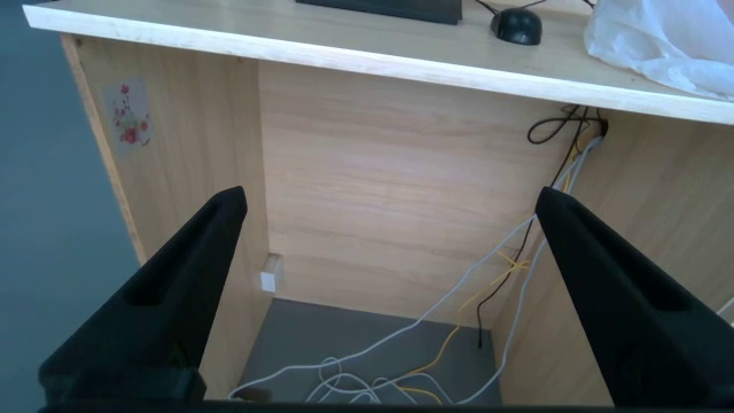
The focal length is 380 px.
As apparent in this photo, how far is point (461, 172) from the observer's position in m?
0.894

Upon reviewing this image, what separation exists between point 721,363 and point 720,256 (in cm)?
56.7

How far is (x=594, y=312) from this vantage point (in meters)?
0.098

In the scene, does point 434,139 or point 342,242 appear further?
point 342,242

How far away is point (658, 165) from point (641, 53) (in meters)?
0.328

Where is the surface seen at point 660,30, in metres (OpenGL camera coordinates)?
(0.272, 0.168, -0.332)

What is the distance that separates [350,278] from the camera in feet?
3.778

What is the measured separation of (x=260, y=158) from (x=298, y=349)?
0.583 meters

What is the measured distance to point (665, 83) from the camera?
1.070 ft

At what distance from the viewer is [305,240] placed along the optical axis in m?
1.074

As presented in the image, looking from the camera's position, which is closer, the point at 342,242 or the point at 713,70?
the point at 713,70

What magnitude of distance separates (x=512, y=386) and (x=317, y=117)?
85.8cm

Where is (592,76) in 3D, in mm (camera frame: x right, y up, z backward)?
(207, 125, -329)

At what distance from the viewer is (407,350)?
1126 mm

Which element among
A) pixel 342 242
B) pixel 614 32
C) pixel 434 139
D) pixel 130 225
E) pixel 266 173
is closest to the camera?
pixel 614 32

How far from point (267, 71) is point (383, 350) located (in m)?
0.831

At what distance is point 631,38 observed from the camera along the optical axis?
353 millimetres

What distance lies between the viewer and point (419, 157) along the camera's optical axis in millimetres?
882

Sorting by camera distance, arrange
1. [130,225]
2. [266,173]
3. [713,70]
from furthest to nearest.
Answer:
1. [266,173]
2. [130,225]
3. [713,70]

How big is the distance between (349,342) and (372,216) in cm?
41.5

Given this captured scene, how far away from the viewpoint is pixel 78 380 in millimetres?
64

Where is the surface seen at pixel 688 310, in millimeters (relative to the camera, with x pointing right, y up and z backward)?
(71, -20, -79)

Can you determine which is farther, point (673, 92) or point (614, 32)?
point (614, 32)
